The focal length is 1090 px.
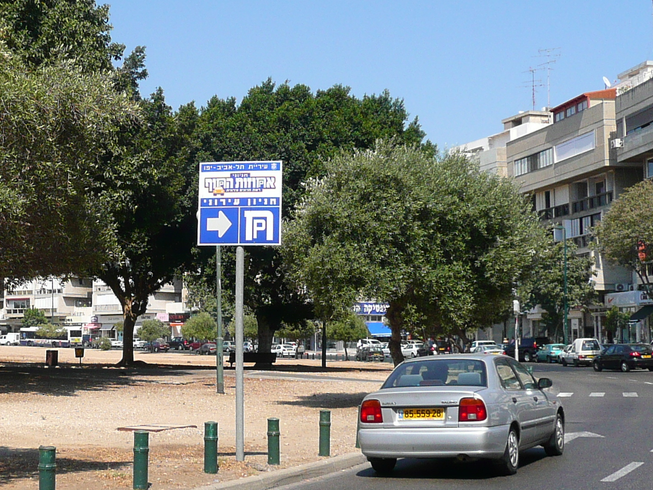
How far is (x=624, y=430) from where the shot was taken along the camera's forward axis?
2033 cm

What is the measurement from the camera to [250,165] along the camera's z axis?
13.8 m

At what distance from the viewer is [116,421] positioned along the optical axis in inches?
841

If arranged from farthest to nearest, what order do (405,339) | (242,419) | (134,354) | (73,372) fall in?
(134,354)
(73,372)
(405,339)
(242,419)

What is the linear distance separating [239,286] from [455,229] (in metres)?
11.2

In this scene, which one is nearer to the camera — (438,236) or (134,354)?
(438,236)

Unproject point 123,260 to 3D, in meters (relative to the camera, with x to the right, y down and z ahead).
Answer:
(-8.08, 0.64, 43.07)

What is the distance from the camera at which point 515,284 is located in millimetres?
25734

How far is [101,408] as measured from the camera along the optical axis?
24523mm

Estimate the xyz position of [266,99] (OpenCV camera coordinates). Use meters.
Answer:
(-2.77, -6.62, 49.95)

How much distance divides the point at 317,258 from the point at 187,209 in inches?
703

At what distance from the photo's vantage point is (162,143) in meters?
37.4

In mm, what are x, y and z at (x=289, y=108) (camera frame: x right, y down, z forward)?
(-1670, -6105, 49111)

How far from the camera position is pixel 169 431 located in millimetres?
18956

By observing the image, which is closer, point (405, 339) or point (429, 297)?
point (429, 297)

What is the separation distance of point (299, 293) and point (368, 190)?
24044 millimetres

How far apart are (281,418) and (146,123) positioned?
42.0ft

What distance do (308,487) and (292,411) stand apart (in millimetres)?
12639

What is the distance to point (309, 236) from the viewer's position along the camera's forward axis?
82.5ft

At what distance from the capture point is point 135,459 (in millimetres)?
11318

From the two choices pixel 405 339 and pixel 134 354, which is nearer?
pixel 405 339

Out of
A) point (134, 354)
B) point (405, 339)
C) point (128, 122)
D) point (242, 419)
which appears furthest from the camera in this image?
point (134, 354)

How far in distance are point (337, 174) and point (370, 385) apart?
38.7ft
